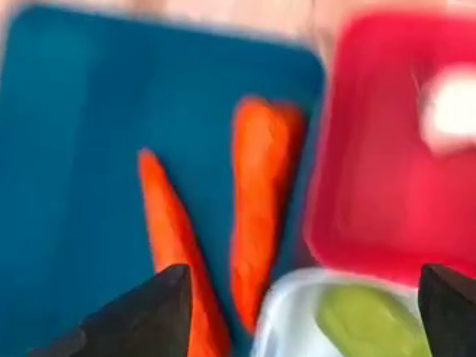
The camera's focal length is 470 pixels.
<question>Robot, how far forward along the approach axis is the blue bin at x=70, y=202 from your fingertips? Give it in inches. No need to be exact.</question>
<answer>8 inches.</answer>
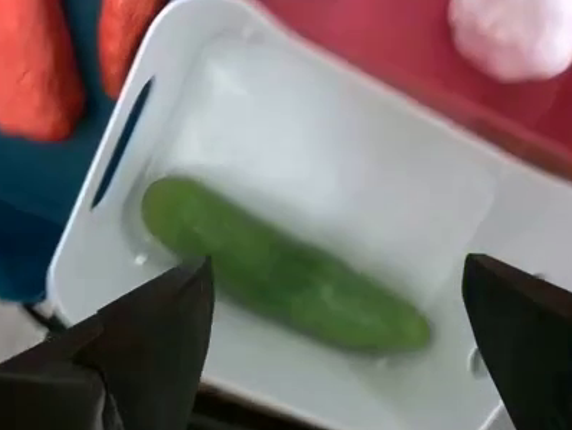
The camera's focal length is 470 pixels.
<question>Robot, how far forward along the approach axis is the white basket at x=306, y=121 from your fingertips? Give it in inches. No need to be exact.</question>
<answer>6 inches.</answer>
